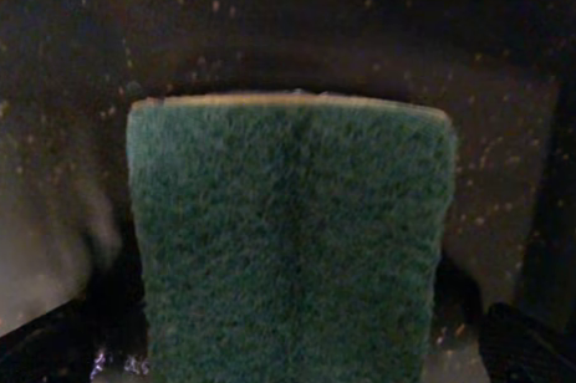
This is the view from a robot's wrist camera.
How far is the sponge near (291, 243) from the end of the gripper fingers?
Close to 0.026 m.
